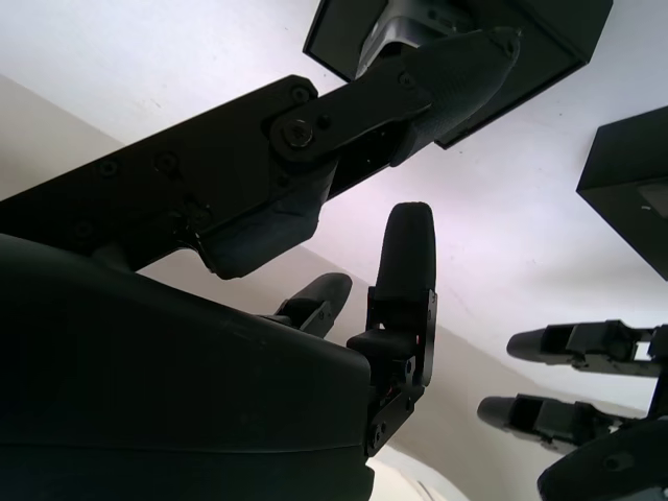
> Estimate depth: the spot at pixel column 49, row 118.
It's about 24.8 in away.
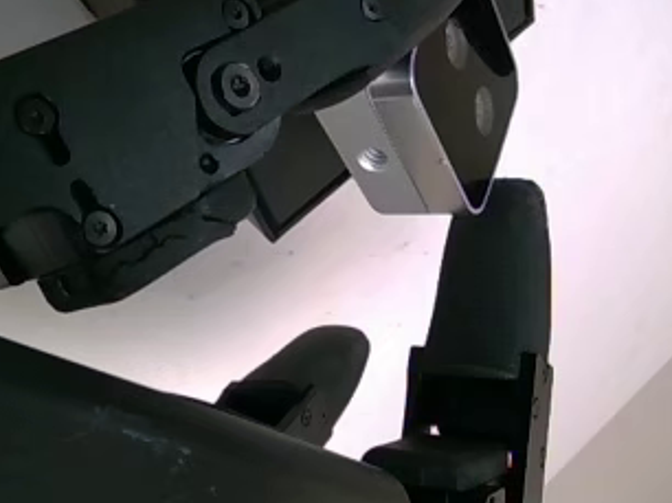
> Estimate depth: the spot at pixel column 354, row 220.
It's about 11.4 in away.
